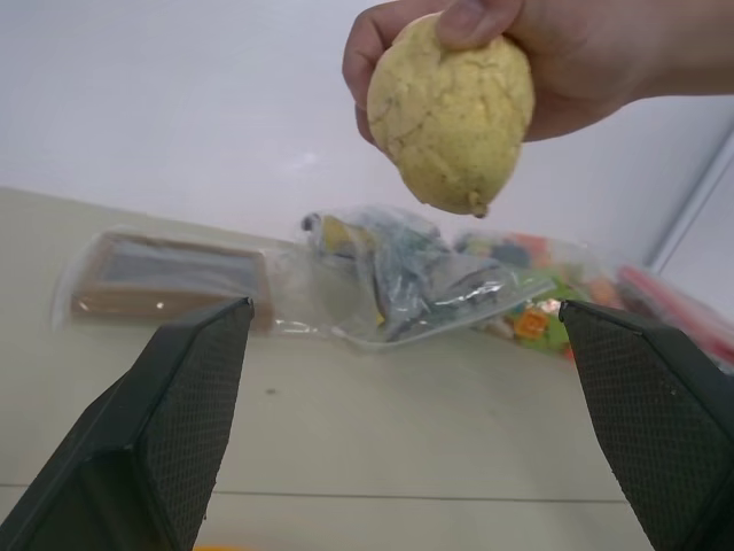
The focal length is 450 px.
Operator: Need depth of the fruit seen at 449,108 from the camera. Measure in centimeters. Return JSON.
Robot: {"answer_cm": 15.4}
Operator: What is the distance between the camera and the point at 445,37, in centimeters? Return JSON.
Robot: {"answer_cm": 15.3}
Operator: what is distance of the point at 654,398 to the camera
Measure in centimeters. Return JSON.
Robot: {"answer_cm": 7.1}
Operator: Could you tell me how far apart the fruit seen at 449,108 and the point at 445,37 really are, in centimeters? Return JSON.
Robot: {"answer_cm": 2.5}
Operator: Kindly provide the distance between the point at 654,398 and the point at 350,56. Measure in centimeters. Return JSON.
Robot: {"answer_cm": 17.1}
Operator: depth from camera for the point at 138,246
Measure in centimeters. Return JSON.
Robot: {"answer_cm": 47.2}
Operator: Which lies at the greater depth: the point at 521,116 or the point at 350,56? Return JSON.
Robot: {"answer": "point at 350,56"}
